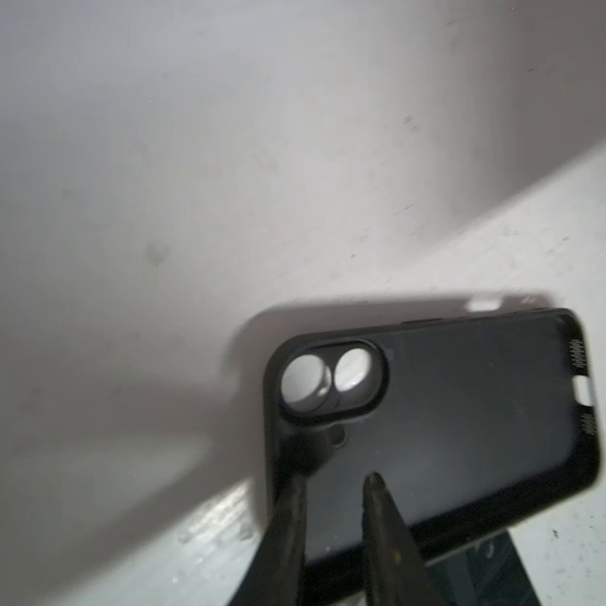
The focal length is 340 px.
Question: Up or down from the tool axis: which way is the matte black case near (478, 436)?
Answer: down

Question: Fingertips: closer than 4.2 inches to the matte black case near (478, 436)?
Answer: yes

